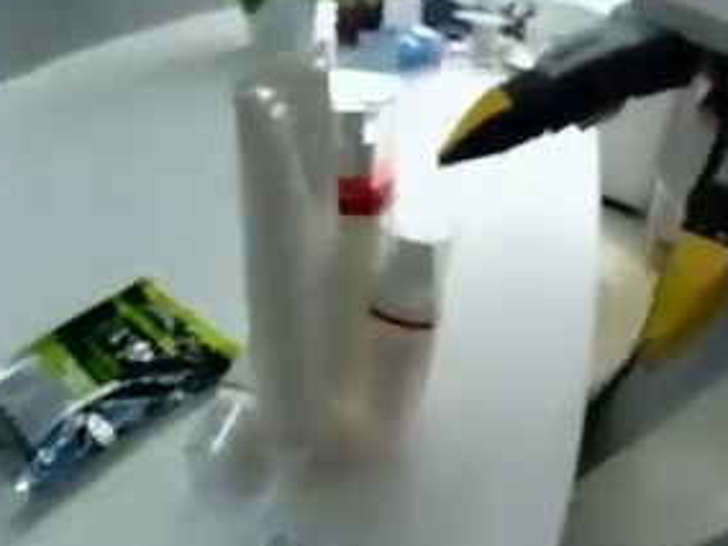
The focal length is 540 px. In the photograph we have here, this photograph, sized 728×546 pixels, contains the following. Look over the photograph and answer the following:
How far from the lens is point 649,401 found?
0.892 feet

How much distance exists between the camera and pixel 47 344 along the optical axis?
0.301 m

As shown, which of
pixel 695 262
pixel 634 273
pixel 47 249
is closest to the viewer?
pixel 695 262

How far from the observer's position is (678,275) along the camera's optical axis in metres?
0.158

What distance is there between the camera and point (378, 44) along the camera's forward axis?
3.012ft

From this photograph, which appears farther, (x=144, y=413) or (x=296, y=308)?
(x=144, y=413)

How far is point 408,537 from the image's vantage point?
0.223m

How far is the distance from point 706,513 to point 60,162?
65.6cm

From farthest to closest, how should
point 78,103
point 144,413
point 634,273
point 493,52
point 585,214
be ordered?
point 634,273
point 493,52
point 78,103
point 585,214
point 144,413

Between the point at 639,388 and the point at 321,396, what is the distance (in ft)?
0.621

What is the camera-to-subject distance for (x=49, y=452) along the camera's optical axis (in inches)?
9.22

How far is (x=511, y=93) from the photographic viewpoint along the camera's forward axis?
243mm

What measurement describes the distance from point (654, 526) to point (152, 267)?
1.188 ft

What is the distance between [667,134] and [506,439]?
2058 mm

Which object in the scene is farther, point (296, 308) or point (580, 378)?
point (580, 378)

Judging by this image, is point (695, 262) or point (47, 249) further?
point (47, 249)

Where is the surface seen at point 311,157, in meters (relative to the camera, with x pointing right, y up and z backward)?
(-0.015, 0.037, -0.169)

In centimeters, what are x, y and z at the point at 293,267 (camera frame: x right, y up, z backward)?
(-2.2, 0.2, -16.9)

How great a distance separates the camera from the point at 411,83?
0.836 m

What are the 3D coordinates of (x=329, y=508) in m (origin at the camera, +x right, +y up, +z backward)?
(-0.014, -0.107, -0.231)

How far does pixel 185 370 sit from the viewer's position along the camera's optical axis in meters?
0.293

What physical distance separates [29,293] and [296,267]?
286mm

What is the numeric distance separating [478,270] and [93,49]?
1.168 meters
